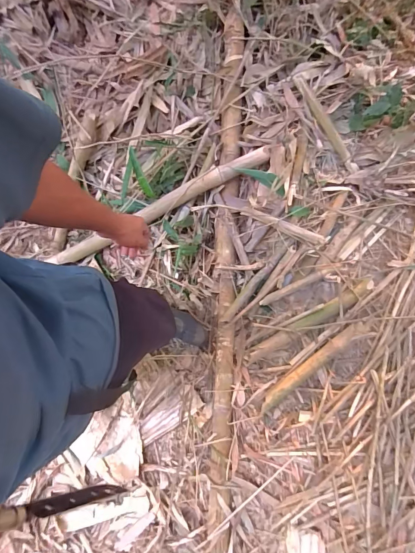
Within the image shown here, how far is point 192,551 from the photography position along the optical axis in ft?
3.741

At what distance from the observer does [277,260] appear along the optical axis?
4.050ft

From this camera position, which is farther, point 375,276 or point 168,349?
point 168,349

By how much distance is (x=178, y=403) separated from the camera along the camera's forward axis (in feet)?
4.252

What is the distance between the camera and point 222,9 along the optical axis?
138.5 centimetres

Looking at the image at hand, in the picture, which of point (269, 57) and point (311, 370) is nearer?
point (311, 370)

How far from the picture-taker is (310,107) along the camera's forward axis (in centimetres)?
128.5

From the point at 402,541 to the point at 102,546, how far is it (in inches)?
38.59

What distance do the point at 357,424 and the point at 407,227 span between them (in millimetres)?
723

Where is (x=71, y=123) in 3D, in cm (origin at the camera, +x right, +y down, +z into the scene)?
(-52.7, -59.5, 134.6)

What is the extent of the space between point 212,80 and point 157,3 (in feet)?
1.243

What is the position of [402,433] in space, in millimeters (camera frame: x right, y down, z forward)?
(627, 506, 1101)

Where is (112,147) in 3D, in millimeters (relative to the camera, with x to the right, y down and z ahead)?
(-379, -514, 1378)

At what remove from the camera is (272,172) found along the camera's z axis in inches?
48.48

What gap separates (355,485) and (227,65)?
1.583 meters

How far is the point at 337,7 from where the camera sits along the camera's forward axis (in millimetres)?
1444

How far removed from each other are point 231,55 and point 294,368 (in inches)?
48.08

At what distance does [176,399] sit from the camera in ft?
4.269

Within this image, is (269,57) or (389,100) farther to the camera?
(269,57)

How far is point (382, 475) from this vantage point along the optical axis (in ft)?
3.587

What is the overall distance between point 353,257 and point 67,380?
109.5 centimetres
